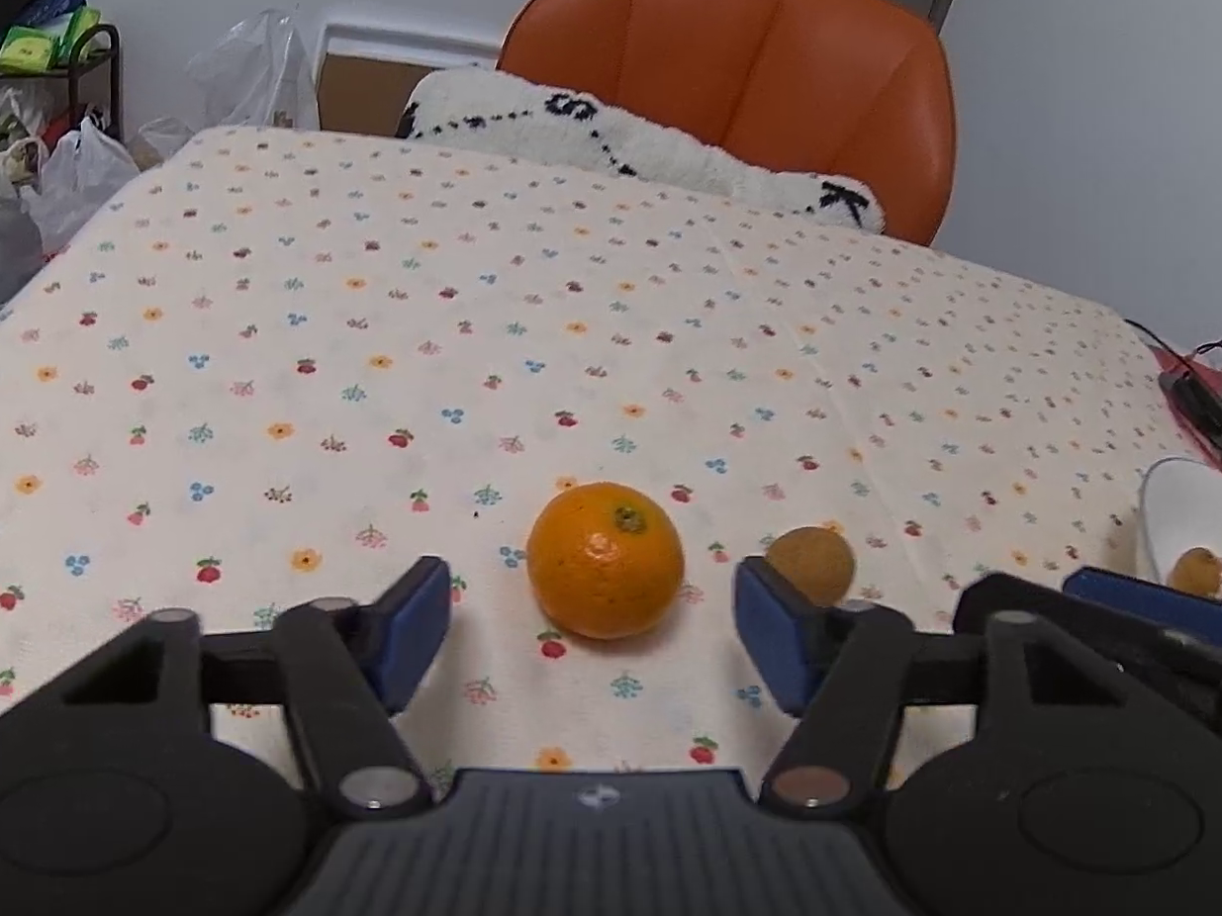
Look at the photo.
1. Moving the orange at pixel (606, 564) horizontally to reach the round white ceramic plate at pixel (1194, 505): right or left?
1) left
2) right
2)
2. Is the orange at pixel (606, 564) wider than 7 cm in width?
1) Yes
2) No
2)
3. Against the orange at pixel (606, 564) as a reference, what is the depth of the round white ceramic plate at pixel (1194, 505) relative to the camera? Choose farther or closer.
1) closer
2) farther
2)
